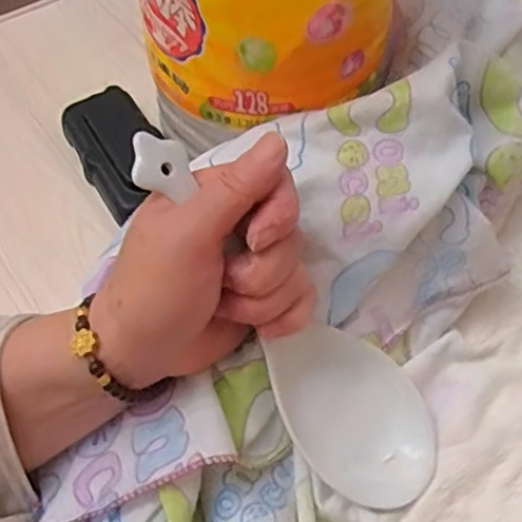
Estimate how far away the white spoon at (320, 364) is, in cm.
29.7
